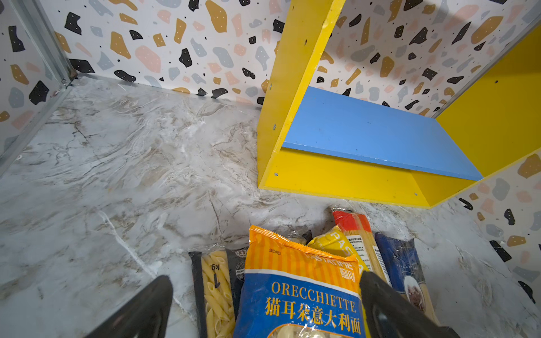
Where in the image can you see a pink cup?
no pink cup visible
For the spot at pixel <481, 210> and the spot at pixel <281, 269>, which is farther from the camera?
spot at pixel <481, 210>
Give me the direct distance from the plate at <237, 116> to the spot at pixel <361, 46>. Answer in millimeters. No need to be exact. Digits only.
not visible
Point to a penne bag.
<215, 286>
